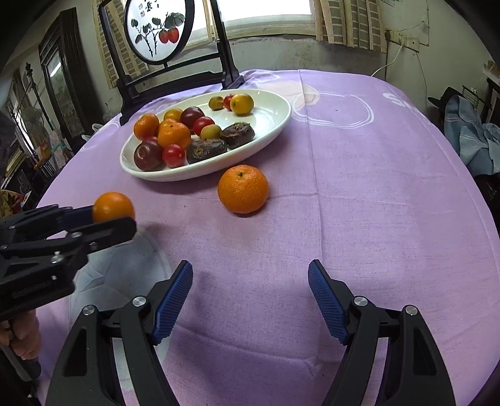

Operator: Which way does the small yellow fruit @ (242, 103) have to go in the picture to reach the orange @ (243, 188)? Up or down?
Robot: down
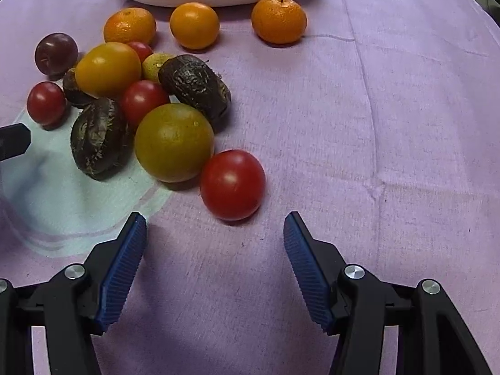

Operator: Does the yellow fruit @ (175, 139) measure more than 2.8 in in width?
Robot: no
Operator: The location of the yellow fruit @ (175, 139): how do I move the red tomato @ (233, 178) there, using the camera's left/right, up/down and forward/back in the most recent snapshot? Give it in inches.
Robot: left 1.0 in / up 0.6 in / forward 0.2 in
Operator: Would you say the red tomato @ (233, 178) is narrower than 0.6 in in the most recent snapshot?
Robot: no
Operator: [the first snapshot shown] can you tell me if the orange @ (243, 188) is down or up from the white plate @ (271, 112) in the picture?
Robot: down
